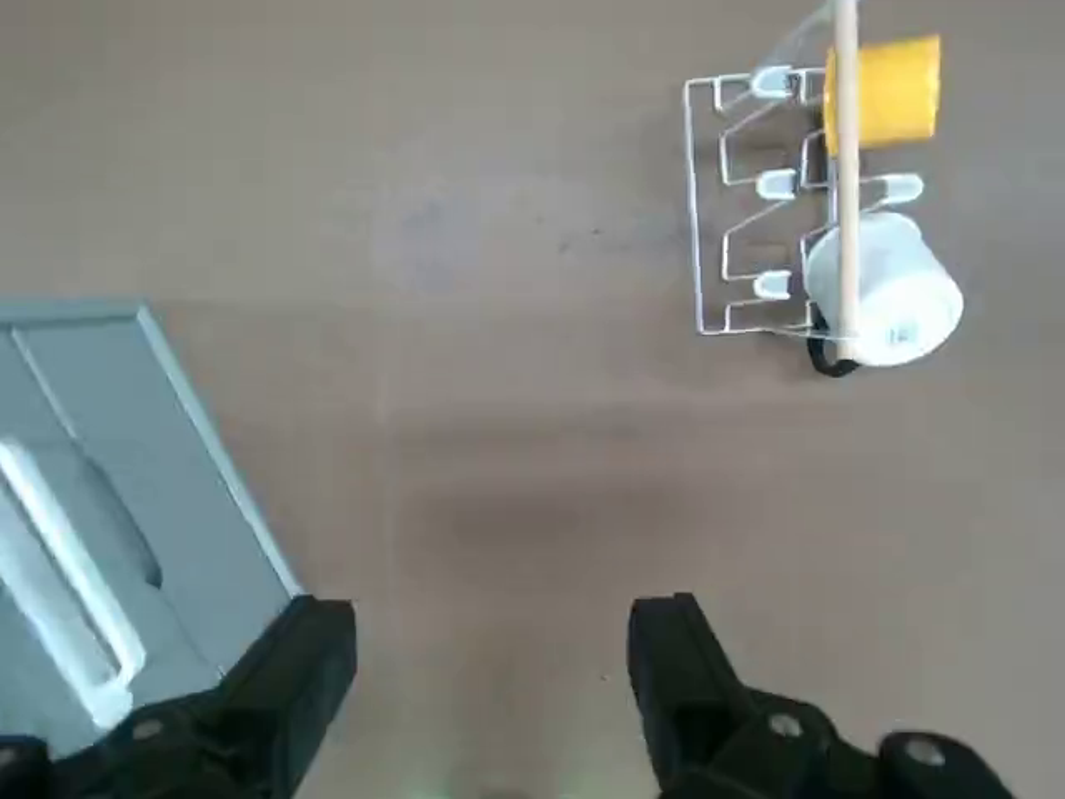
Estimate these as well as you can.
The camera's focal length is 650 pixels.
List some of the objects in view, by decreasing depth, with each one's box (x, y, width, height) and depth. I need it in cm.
- white wire mug rack: [682, 0, 243, 376]; 61.0 cm
- gray plastic box: [0, 303, 301, 453]; 46.9 cm
- white mug: [804, 211, 159, 155]; 46.1 cm
- yellow cup: [824, 35, 116, 121]; 43.2 cm

